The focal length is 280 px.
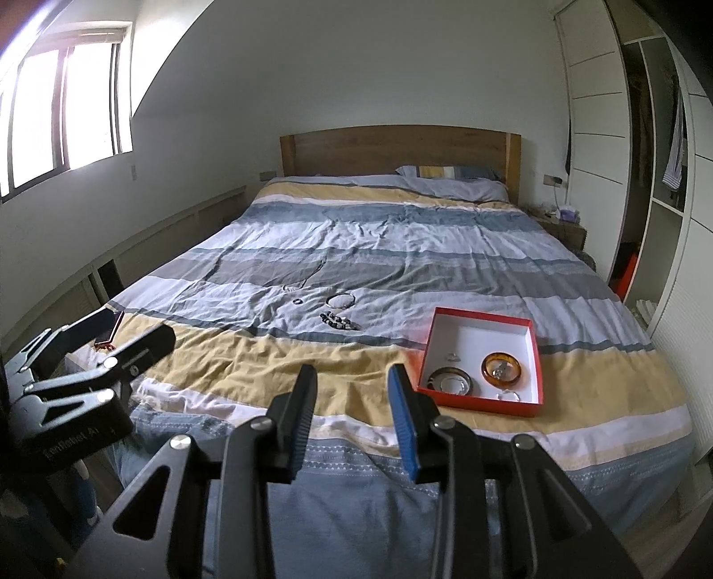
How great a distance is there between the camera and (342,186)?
1.647 metres

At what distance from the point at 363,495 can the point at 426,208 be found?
1.334m

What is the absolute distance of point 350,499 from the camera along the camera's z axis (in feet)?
0.823

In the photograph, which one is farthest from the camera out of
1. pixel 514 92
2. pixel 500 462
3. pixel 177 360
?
pixel 514 92

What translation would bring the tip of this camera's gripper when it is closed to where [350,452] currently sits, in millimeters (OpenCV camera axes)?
(-4, 151, 172)

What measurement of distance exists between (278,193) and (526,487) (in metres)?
1.838

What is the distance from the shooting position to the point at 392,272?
2.458ft

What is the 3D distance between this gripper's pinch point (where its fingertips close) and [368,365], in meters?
0.346

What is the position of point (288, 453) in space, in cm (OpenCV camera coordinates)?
(-1.8, 4.4, 6.8)

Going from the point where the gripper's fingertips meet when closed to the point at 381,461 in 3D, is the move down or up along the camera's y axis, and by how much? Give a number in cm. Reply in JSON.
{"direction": "down", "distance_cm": 16.8}

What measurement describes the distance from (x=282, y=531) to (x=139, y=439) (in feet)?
0.976

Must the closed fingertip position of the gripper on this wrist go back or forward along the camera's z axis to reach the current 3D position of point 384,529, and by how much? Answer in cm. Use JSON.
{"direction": "forward", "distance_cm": 8.5}

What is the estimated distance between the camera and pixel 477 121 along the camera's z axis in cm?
153.2

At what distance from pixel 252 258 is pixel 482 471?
0.945 meters

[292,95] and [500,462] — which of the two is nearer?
[500,462]

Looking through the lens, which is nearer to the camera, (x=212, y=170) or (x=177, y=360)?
(x=177, y=360)

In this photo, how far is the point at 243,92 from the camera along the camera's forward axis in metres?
1.742

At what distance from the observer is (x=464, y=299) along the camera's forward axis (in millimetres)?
604

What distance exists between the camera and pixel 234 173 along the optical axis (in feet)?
6.707

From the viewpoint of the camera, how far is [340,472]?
28.0 cm

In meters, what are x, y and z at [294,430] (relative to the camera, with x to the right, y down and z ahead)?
(-0.018, 0.040, 0.077)

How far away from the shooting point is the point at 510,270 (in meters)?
0.718

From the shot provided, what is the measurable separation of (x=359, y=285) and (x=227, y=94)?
7.366 ft

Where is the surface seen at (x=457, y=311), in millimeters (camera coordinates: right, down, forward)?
(210, 22, 519)

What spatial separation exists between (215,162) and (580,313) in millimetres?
2379

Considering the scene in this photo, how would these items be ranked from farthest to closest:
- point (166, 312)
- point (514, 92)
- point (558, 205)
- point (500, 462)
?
point (558, 205) > point (514, 92) > point (166, 312) > point (500, 462)

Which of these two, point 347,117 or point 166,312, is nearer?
point 166,312
